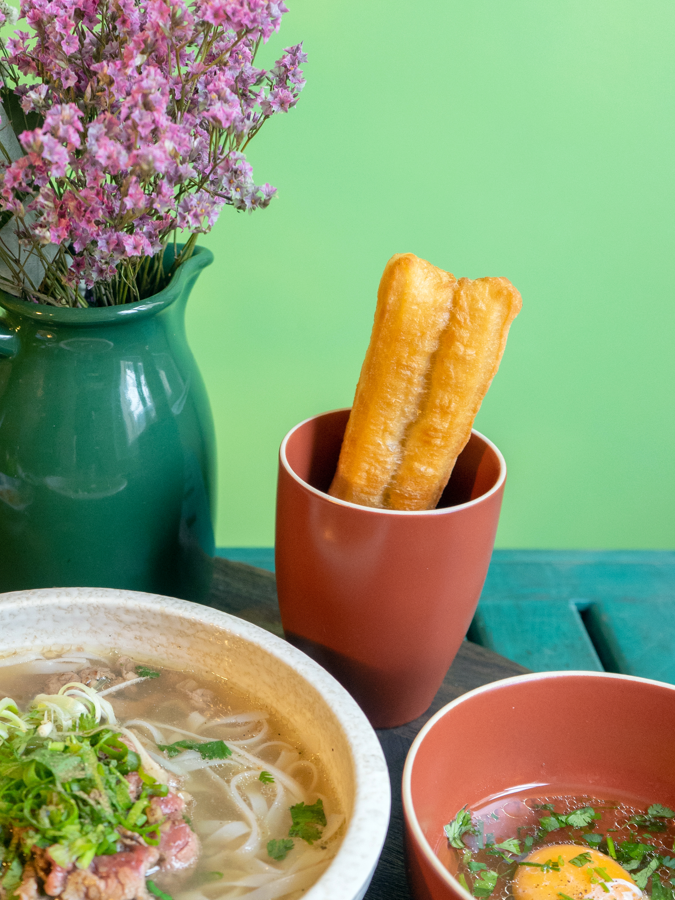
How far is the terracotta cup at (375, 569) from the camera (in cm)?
58.9
